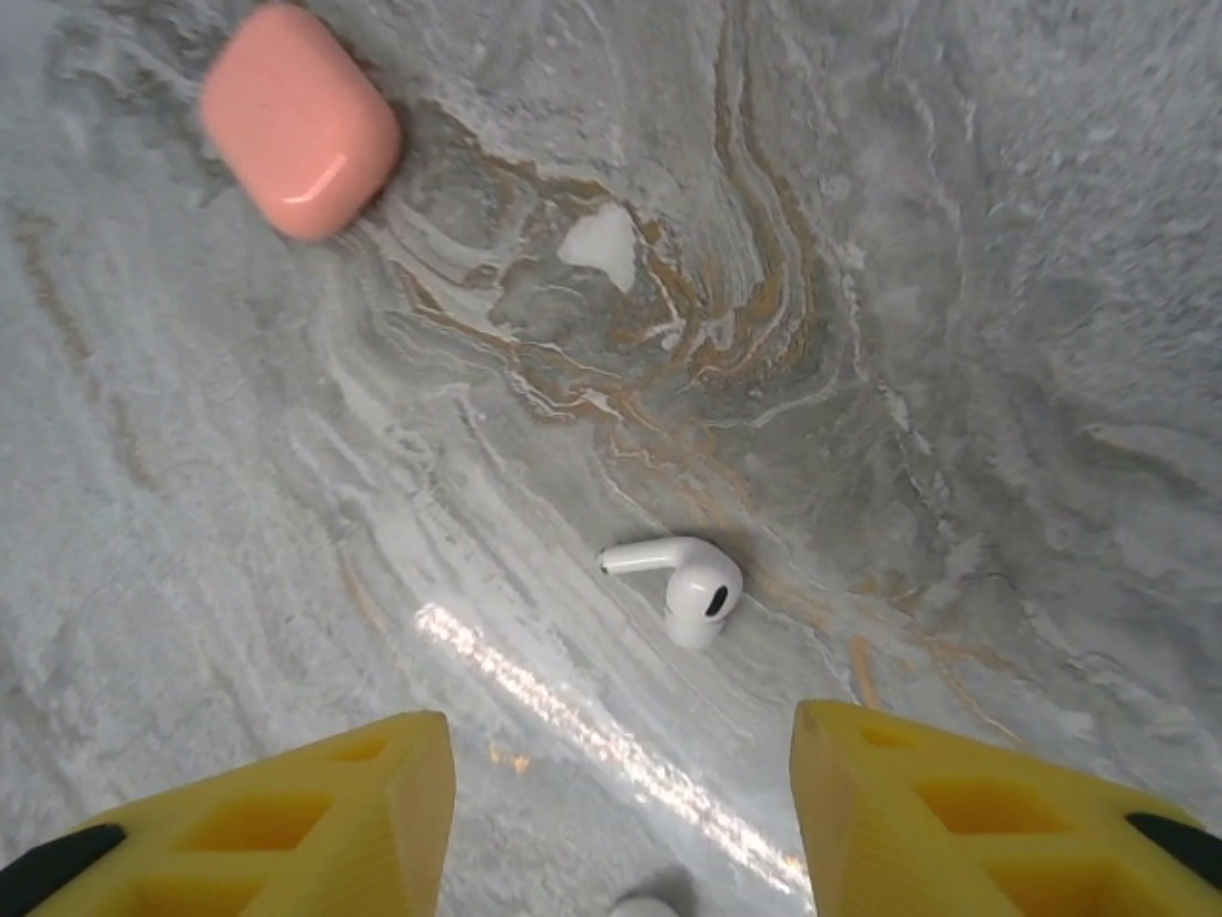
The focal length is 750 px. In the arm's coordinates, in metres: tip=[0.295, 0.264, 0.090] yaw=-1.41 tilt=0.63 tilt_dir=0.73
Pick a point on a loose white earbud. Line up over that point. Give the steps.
Loose white earbud: at (680, 579)
Going straight down, the gripper lands at: (747, 644)
Error right in the picture: about -0.010 m
Error up in the picture: about 0.016 m
Picture right, in the arm's axes = (cos(yaw), sin(yaw)) = (cos(-1.41), sin(-1.41)) = (0.160, -0.987)
Picture up, in the arm's axes = (-sin(yaw), cos(yaw)) = (0.987, 0.160)
Move = error right * picture right + error up * picture up = -0.010 * (0.160, -0.987) + 0.016 * (0.987, 0.160) = (0.014, 0.012) m
New position = tip + move = (0.295, 0.264) + (0.014, 0.012) = (0.309, 0.276) m
Distance to move = sqrt(0.014^2 + 0.012^2) = 0.018 m
Lined up before the move (within 0.02 m)? 0.018 < 0.02, so yes
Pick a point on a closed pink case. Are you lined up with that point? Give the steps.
Closed pink case: at (298, 119)
Going straight down, the gripper lands at: (747, 644)
Error right in the picture: about -0.102 m
Error up in the picture: about 0.130 m
Picture right, in the arm's axes = (cos(yaw), sin(yaw)) = (cos(-1.41), sin(-1.41)) = (0.160, -0.987)
Picture up, in the arm's axes = (-sin(yaw), cos(yaw)) = (0.987, 0.160)
Move = error right * picture right + error up * picture up = -0.102 * (0.160, -0.987) + 0.130 * (0.987, 0.160) = (0.112, 0.121) m
New position = tip + move = (0.295, 0.264) + (0.112, 0.121) = (0.407, 0.385) m
Distance to move = sqrt(0.112^2 + 0.121^2) = 0.165 m
Lined up (within 0.02 m)? 0.165 >= 0.02, so no
